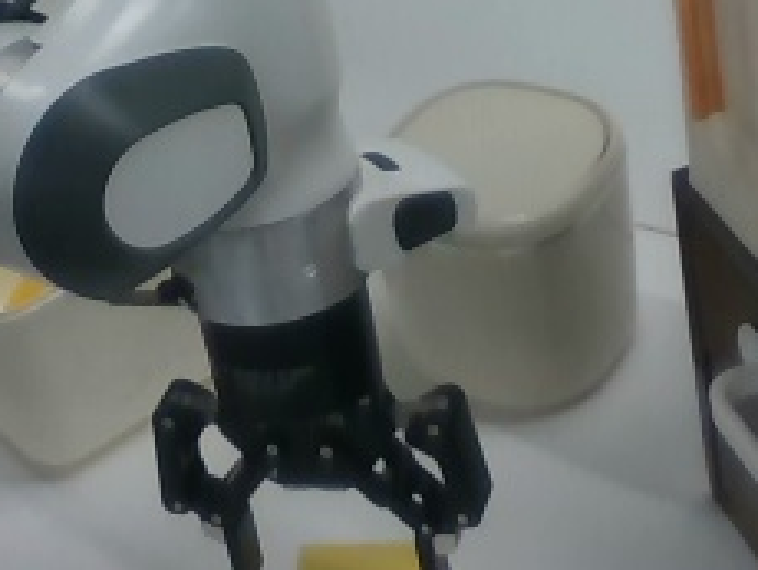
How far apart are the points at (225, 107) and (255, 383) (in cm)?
15.5
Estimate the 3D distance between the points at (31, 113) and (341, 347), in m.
0.20
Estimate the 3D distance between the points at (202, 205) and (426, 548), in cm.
23.8
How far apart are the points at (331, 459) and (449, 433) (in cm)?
5.4
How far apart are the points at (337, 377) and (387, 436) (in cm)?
4.4
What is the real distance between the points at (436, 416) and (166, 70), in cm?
22.0
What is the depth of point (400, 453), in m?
0.90
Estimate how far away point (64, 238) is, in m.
0.72
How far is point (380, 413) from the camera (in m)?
0.87
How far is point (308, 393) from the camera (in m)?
0.84
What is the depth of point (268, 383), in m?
0.84
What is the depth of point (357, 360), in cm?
85.0
